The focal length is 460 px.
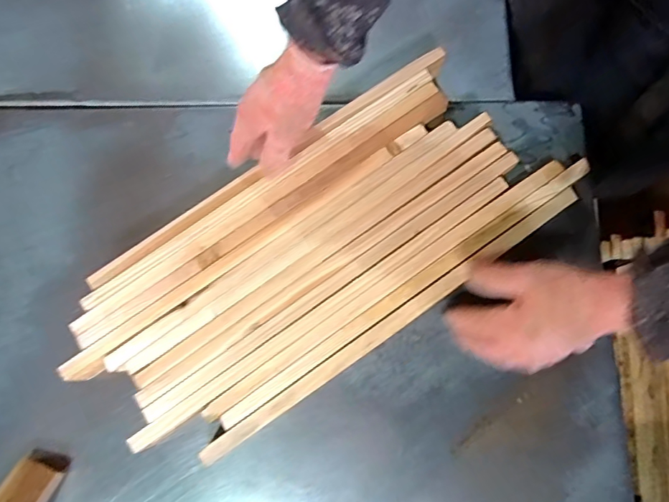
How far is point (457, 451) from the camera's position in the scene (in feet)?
1.68

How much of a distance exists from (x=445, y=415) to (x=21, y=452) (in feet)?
1.59

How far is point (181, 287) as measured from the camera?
51.6cm

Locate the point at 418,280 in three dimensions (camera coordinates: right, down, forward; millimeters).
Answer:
(93, 33, 510)

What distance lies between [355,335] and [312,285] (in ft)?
0.24

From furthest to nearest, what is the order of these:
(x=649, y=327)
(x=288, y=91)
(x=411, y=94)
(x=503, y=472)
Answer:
(x=411, y=94) > (x=503, y=472) > (x=288, y=91) > (x=649, y=327)

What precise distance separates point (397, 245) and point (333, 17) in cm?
24.1

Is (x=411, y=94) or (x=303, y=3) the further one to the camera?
(x=411, y=94)

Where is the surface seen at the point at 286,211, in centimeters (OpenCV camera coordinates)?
(-5.6, -4.6, 53.2)

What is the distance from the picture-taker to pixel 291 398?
487mm

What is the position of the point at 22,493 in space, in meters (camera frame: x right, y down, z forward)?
(-0.328, 0.255, 0.485)

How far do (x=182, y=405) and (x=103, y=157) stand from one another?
34.3cm

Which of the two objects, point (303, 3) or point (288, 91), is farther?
point (288, 91)

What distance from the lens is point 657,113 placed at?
502mm

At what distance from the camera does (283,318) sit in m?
0.51

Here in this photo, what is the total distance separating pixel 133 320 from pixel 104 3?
481mm

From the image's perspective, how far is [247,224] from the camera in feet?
1.74

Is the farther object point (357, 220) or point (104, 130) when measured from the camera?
point (104, 130)

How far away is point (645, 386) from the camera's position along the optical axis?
0.71 m

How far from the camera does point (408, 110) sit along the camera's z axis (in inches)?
21.94

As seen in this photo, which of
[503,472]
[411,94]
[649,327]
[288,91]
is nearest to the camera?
[649,327]

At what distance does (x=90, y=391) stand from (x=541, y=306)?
504 mm

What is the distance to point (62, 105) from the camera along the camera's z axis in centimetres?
63.2
